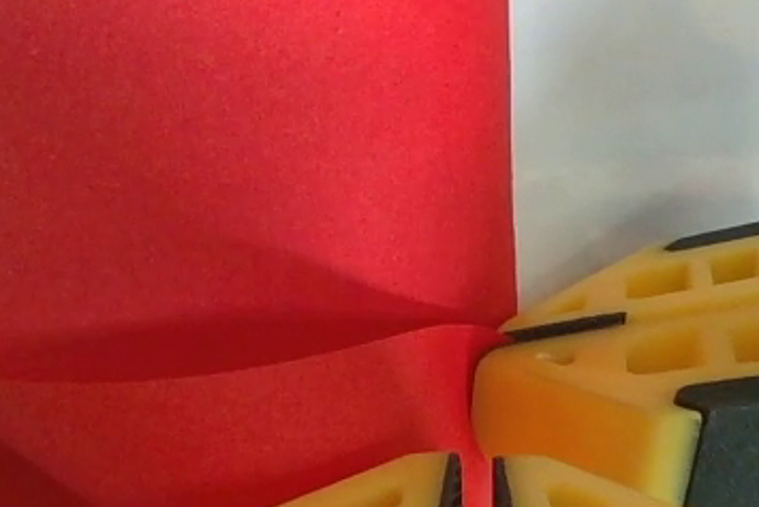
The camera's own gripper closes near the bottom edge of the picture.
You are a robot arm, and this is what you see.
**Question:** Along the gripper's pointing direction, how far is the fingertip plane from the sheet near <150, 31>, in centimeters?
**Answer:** The sheet near <150, 31> is 2.6 cm ahead.

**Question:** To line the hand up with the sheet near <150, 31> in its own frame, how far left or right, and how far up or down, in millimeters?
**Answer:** You'd move 38 mm left and 45 mm up.

